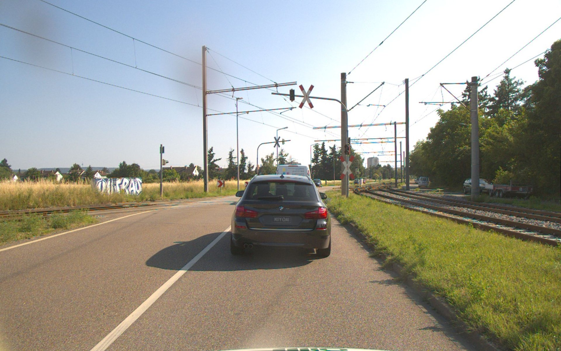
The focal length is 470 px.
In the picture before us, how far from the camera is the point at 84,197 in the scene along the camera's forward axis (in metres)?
23.7

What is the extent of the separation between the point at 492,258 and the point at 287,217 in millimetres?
3157

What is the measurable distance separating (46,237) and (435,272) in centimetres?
860

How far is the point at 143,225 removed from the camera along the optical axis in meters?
13.5

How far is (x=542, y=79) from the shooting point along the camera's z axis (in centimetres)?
3297

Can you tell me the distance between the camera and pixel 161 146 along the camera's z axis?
2942 centimetres

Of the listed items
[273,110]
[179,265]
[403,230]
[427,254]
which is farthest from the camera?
[273,110]

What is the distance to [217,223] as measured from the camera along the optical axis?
14190 mm

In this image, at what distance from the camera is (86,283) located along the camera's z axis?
6.49 meters

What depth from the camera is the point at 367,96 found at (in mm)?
29456

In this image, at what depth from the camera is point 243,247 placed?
26.6 ft

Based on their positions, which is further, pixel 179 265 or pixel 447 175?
pixel 447 175

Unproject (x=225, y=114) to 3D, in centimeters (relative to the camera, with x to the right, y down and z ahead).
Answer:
(-440, -411, 3480)

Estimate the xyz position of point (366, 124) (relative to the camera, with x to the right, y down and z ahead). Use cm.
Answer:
(980, -546, 5664)

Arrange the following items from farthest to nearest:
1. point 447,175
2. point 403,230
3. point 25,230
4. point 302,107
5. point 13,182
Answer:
point 447,175, point 302,107, point 13,182, point 25,230, point 403,230

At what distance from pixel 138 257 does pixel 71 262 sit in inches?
42.3

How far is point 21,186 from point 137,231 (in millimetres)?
11780

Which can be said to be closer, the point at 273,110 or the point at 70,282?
the point at 70,282

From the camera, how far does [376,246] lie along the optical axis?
9.39 meters

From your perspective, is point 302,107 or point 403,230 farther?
point 302,107

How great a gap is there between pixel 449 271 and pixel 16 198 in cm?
1929

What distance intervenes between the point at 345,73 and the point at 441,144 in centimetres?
3439

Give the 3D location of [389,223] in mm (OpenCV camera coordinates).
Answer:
(2587, 1197, 11703)
